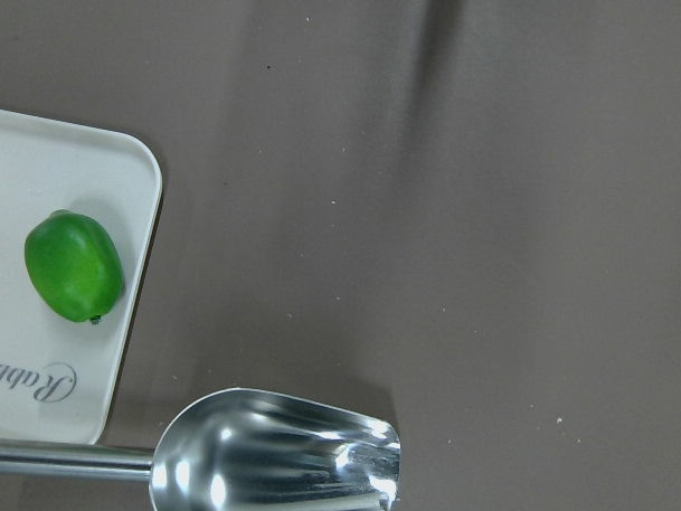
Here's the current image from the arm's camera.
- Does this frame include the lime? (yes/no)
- yes
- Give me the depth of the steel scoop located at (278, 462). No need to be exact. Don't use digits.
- three hundred seventeen millimetres
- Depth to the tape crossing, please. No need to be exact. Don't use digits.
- no tape crossing visible
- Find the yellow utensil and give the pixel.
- can't see any yellow utensil
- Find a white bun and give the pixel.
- white bun not visible
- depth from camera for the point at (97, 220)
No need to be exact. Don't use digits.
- three hundred fifty millimetres
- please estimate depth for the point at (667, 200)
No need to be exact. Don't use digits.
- three hundred thirty-four millimetres
